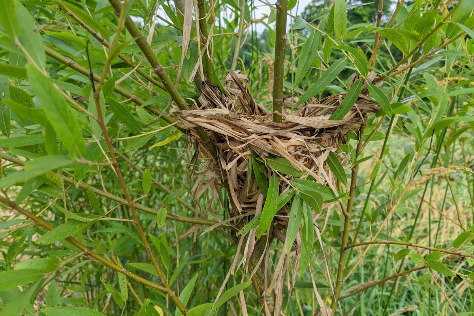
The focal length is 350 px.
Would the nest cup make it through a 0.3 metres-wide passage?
yes

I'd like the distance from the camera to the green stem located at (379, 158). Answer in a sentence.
The green stem located at (379, 158) lies at roughly 0.363 metres from the camera.

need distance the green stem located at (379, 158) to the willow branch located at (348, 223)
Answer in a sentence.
The estimated distance from the willow branch located at (348, 223) to the green stem located at (379, 158) is 0.076 metres.

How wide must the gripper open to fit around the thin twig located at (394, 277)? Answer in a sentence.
Edge to edge, the thin twig located at (394, 277) spans 0.003 metres.

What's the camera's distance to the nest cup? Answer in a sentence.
The nest cup appears at a camera distance of 0.296 metres.

